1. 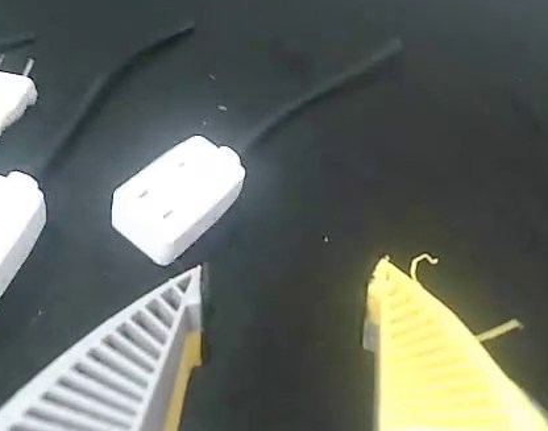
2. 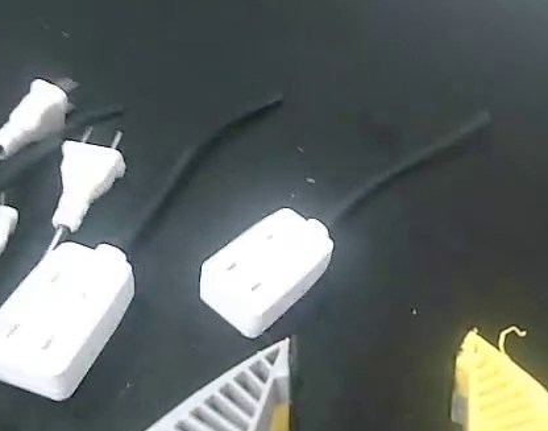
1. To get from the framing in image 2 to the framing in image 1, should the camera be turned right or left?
right
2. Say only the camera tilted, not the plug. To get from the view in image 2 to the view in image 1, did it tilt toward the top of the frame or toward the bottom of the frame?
toward the bottom of the frame
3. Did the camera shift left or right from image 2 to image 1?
right
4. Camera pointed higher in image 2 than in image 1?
yes
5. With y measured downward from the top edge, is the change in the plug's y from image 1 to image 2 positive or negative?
positive
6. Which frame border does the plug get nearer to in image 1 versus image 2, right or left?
left
